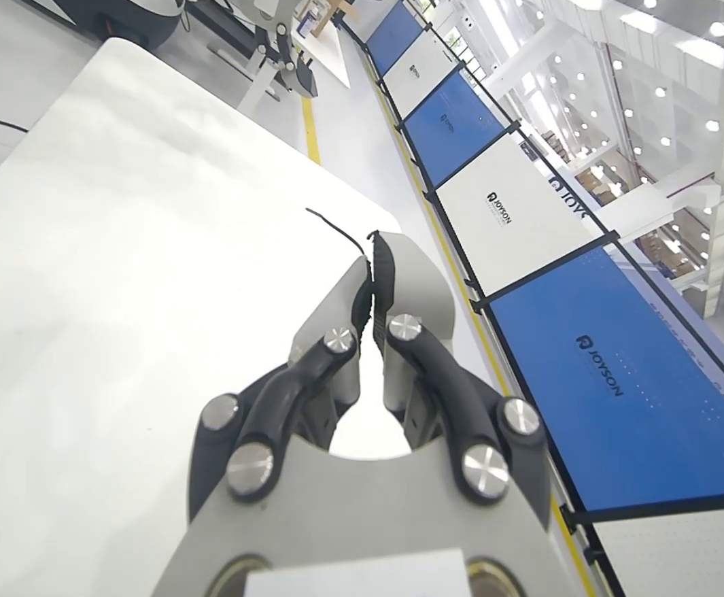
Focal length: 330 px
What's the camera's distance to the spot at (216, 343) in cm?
About 30 cm.

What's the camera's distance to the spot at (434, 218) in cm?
About 299 cm.

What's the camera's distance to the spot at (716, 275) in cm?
About 486 cm.

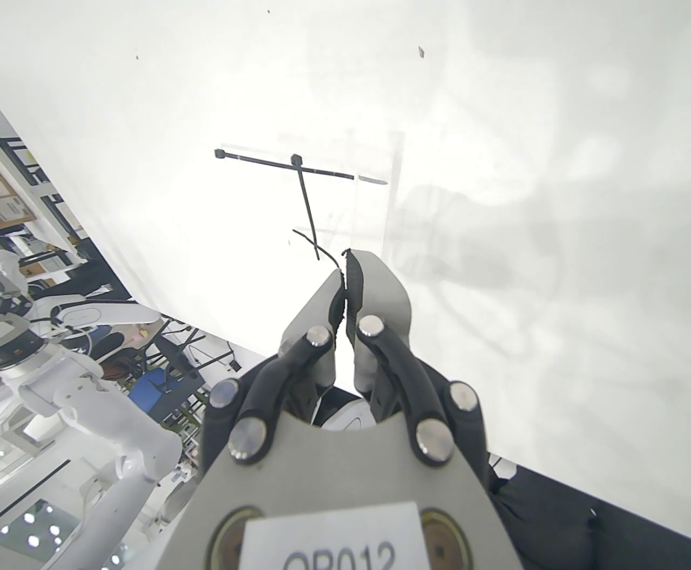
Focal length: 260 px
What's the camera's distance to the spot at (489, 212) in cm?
About 13 cm.

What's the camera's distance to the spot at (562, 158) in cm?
About 10 cm.

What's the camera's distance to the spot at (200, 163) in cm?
About 23 cm.

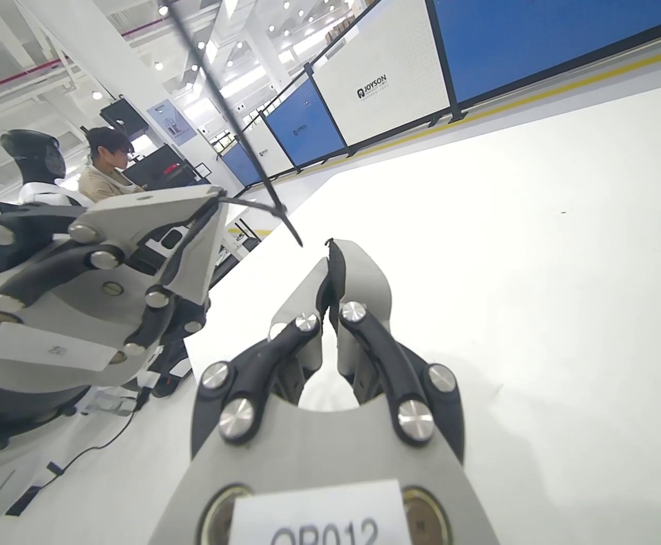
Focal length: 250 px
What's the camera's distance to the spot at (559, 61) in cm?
About 160 cm.

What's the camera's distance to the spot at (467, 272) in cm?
About 23 cm.

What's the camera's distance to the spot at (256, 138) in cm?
About 427 cm.

